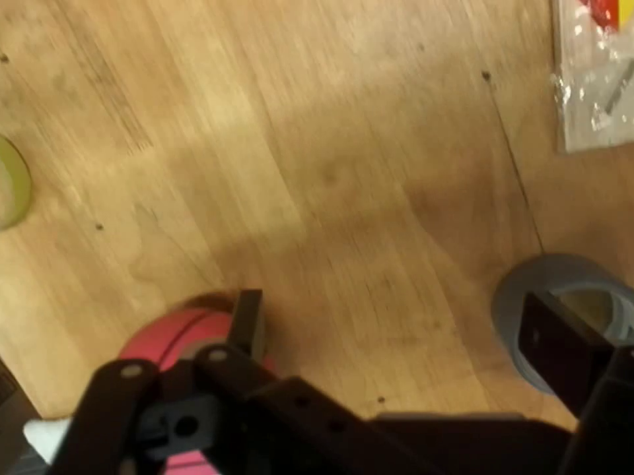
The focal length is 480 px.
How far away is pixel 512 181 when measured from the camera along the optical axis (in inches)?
13.37

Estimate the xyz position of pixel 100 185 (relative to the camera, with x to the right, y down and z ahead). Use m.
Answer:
(-0.166, -0.040, 0.366)

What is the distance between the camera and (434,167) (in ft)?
1.120

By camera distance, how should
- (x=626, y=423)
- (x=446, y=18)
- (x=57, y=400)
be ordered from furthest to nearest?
(x=57, y=400) > (x=446, y=18) > (x=626, y=423)

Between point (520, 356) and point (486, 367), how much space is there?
0.183 feet

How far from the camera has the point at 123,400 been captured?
96 millimetres

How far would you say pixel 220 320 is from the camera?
326 millimetres

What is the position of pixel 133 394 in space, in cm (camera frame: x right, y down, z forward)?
(-3.8, 3.2, 9.8)

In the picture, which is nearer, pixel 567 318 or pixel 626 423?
pixel 626 423

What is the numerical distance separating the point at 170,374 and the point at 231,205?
0.255 m

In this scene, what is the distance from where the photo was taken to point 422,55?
1.055ft

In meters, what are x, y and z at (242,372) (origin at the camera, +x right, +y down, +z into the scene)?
(-0.017, 0.030, 0.108)

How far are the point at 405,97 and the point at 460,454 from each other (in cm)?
27.9

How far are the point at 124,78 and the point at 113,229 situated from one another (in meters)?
0.114

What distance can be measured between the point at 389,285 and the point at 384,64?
15.9 centimetres

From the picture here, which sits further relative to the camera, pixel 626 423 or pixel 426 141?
pixel 426 141

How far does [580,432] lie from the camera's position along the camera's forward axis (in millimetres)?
82

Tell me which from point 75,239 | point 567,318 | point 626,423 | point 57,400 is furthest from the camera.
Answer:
point 57,400

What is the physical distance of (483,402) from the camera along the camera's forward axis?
392mm

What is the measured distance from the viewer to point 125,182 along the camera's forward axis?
0.363 m

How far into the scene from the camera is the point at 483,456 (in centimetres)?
8.7

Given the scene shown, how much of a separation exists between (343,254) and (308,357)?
0.094m

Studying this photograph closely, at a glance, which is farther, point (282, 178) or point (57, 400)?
point (57, 400)
